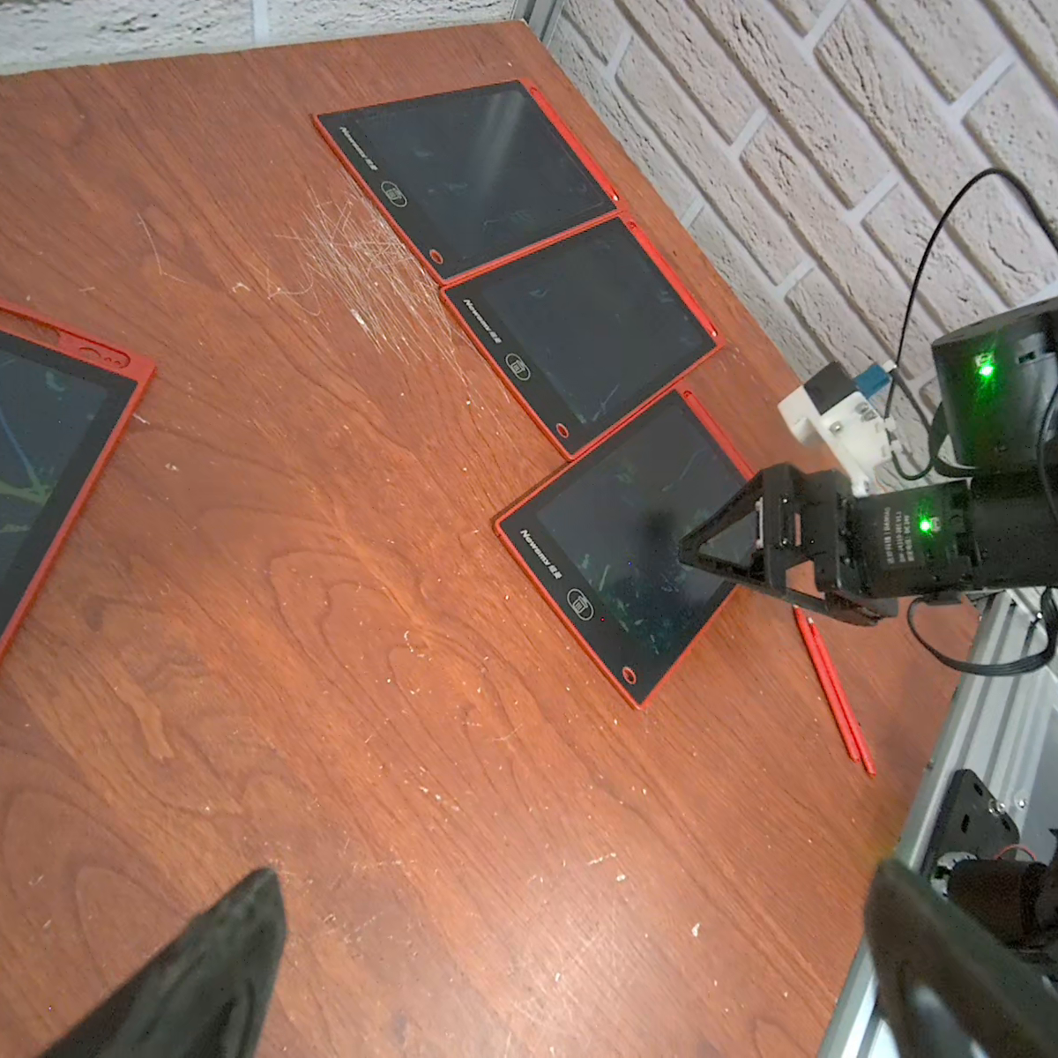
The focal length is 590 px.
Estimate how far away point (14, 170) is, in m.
0.313
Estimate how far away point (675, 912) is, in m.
0.337
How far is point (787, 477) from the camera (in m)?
0.337
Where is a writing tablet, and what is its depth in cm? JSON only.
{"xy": [591, 534], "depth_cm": 39.5}
